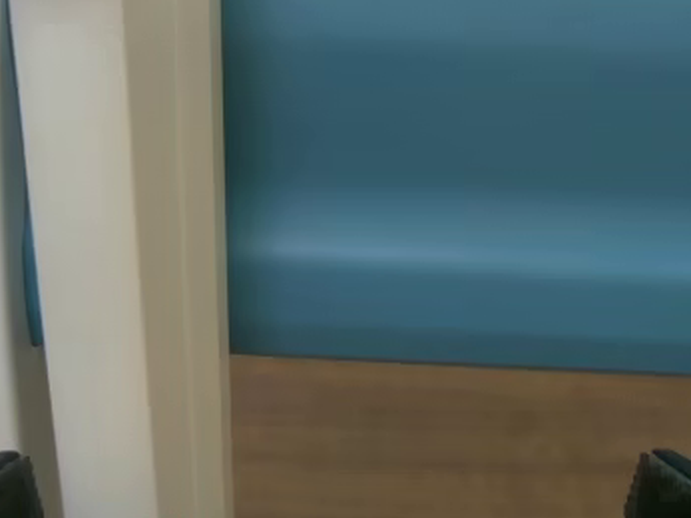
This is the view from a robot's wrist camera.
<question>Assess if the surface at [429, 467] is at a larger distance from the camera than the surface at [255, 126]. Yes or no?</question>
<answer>Yes</answer>
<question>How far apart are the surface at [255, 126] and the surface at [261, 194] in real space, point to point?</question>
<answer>1.1 centimetres</answer>
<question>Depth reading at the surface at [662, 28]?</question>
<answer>10.1 centimetres</answer>
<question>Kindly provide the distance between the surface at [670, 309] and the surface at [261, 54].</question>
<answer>7.9 centimetres</answer>
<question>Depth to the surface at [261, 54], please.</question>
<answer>10.3 centimetres</answer>
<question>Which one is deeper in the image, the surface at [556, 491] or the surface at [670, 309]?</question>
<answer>The surface at [556, 491]</answer>
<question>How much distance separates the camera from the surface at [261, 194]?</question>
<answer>11.0 centimetres</answer>
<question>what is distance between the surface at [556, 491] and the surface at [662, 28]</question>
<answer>31.9 centimetres</answer>
